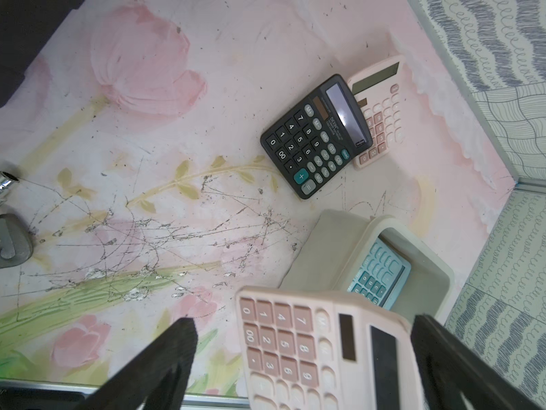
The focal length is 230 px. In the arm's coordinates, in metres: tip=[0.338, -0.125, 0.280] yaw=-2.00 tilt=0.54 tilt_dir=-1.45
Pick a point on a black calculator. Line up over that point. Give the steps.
Black calculator: pixel (318, 138)
Where the gripper would land: (219, 203)
Gap right in the image: about 0.143 m
Gap up in the image: about 0.084 m
Image right, in the arm's axes = (cos(yaw), sin(yaw)) = (cos(-2.00), sin(-2.00)) = (-0.416, -0.909)
Image up, in the arm's axes = (-sin(yaw), cos(yaw)) = (0.909, -0.416)
Move = gap right * image right + gap up * image up = 0.143 * (-0.416, -0.909) + 0.084 * (0.909, -0.416) = (0.017, -0.165) m
New position = tip + move = (0.338, -0.125) + (0.017, -0.165) = (0.355, -0.290) m
Length of the move = sqrt(0.017^2 + (-0.165)^2) = 0.166 m
Lined up before the move (within 0.02 m)? 0.166 >= 0.02, so no
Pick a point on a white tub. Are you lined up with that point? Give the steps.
White tub: pixel (367, 237)
Where the gripper would land: (219, 203)
Gap right in the image: about 0.141 m
Gap up in the image: about -0.024 m
Image right, in the arm's axes = (cos(yaw), sin(yaw)) = (cos(-2.00), sin(-2.00)) = (-0.416, -0.909)
Image up, in the arm's axes = (-sin(yaw), cos(yaw)) = (0.909, -0.416)
Move = gap right * image right + gap up * image up = 0.141 * (-0.416, -0.909) + (-0.024) * (0.909, -0.416) = (-0.080, -0.118) m
New position = tip + move = (0.338, -0.125) + (-0.080, -0.118) = (0.258, -0.243) m
Length of the move = sqrt((-0.080)^2 + (-0.118)^2) = 0.143 m
Lined up (within 0.02 m)? 0.143 >= 0.02, so no
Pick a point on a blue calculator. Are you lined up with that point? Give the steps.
Blue calculator: pixel (381, 273)
Where the gripper would land: (219, 203)
Gap right in the image: about 0.226 m
Gap up in the image: about -0.114 m
Image right, in the arm's axes = (cos(yaw), sin(yaw)) = (cos(-2.00), sin(-2.00)) = (-0.416, -0.909)
Image up, in the arm's axes = (-sin(yaw), cos(yaw)) = (0.909, -0.416)
Move = gap right * image right + gap up * image up = 0.226 * (-0.416, -0.909) + (-0.114) * (0.909, -0.416) = (-0.198, -0.158) m
New position = tip + move = (0.338, -0.125) + (-0.198, -0.158) = (0.140, -0.283) m
Length of the move = sqrt((-0.198)^2 + (-0.158)^2) = 0.253 m
Lined up (within 0.02 m)? 0.253 >= 0.02, so no
